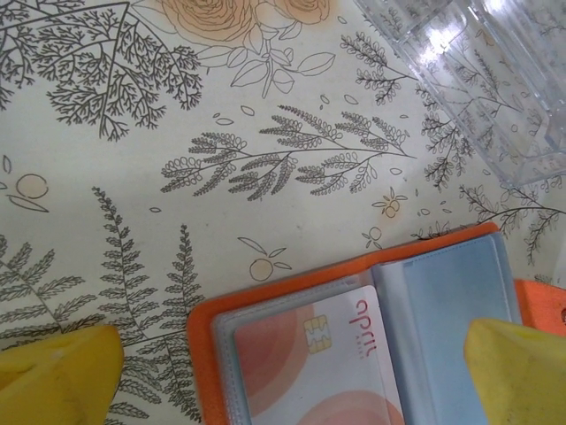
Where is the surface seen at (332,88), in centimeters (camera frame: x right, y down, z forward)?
(1.9, -5.2, 14.5)

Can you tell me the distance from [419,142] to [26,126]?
0.152m

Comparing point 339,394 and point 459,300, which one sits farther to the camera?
point 459,300

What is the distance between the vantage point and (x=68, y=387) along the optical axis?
0.074 meters

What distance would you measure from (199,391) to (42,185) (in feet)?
0.255

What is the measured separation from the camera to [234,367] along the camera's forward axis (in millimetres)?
104

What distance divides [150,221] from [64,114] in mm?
41

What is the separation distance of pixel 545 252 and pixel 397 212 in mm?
107

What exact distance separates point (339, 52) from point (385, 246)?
3.38 inches

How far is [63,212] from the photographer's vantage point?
0.100 m

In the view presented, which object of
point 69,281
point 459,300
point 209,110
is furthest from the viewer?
point 459,300

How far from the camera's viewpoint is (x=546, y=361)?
66 millimetres

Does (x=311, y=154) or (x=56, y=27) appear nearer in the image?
(x=56, y=27)

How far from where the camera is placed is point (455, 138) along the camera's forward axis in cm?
17.2

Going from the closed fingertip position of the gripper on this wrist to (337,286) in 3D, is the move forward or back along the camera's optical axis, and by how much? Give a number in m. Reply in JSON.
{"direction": "forward", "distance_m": 0.032}

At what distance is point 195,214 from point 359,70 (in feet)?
0.318

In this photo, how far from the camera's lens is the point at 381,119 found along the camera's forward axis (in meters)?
0.154

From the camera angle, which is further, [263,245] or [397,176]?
[397,176]

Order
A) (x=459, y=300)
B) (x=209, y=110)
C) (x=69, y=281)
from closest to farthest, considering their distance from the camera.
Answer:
(x=69, y=281) < (x=209, y=110) < (x=459, y=300)

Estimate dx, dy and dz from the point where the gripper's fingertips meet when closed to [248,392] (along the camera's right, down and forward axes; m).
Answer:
(-0.013, 0.021, 0.011)

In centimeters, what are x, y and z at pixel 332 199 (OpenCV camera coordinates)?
(1.8, -0.5, 13.8)

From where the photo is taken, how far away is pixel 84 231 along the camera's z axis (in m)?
0.101

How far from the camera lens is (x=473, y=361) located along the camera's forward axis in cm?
9.0

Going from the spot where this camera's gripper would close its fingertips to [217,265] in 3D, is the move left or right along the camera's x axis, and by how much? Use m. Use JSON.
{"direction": "left", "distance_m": 0.025}

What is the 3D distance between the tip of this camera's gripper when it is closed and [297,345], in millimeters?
20

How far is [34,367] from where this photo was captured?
0.070 m

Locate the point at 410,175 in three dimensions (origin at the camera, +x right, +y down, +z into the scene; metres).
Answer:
(0.057, -0.017, 0.157)
